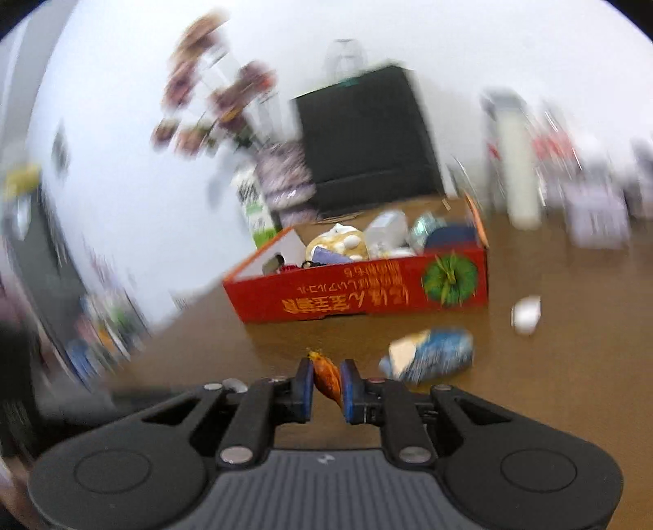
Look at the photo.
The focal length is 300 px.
I want the one farther from the camera, point (129, 346) or point (438, 382).
Answer:
point (129, 346)
Would you say point (246, 160) or point (558, 410) is farther from the camera?
Answer:
point (246, 160)
Please estimate how far point (214, 85) lies from point (558, 410).
Answer:
38.2 in
Is point (235, 220) more remote from the camera than point (214, 85)?
Answer:
yep
Looking at this photo, what's the depth of point (354, 35)?
Answer:
18.7 in
How far would I have to move to get from point (235, 220) to point (354, 35) in a straight line?
Answer:
25.0 in
